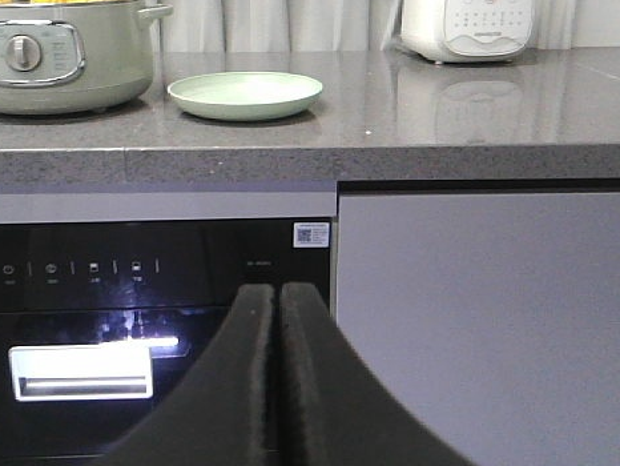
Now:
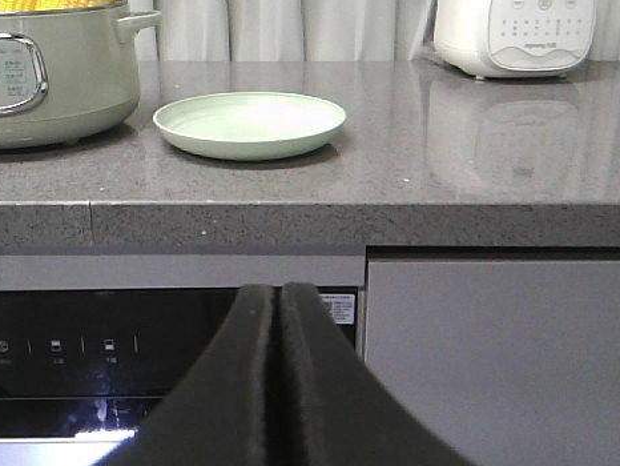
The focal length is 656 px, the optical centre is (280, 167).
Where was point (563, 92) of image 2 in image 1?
[509, 74]
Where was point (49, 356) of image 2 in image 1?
[88, 276]
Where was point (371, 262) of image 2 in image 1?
[342, 197]
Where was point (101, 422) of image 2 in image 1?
[129, 330]
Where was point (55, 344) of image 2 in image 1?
[93, 266]
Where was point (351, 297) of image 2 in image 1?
[326, 225]
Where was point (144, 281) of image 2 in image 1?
[164, 213]
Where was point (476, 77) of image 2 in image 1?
[436, 62]
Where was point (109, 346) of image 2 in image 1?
[136, 267]
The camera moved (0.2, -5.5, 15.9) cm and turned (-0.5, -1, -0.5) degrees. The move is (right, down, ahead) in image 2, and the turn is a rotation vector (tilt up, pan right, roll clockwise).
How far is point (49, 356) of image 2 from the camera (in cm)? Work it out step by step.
In image 1: (88, 276)
Lens distortion: small
With the camera's turn undone = (88, 276) rotated by (0.5, 1, 0.5) degrees = (100, 268)
Parallax in y = 268 − 356 = -88 px
Pixels from centre = 268 − 167 = 101 px
Depth = (focal length × move down − pixels from centre × move ahead) ÷ parallax = (656 × (-5.5) − 101 × 15.9) ÷ (-88) = (-3608 − 1605.9) ÷ (-88) = -5213.9 ÷ (-88) = 59.2 cm
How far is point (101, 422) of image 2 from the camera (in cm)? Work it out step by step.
In image 1: (129, 330)
Lens distortion: small
With the camera's turn undone = (129, 330) rotated by (0.5, 1, 0.5) degrees = (140, 322)
Parallax in y = 322 − 422 = -100 px
Pixels from centre = 322 − 167 = 155 px
Depth = (focal length × move down − pixels from centre × move ahead) ÷ parallax = (656 × (-5.5) − 155 × 15.9) ÷ (-100) = (-3608 − 2464.5) ÷ (-100) = -6072.5 ÷ (-100) = 60.7 cm
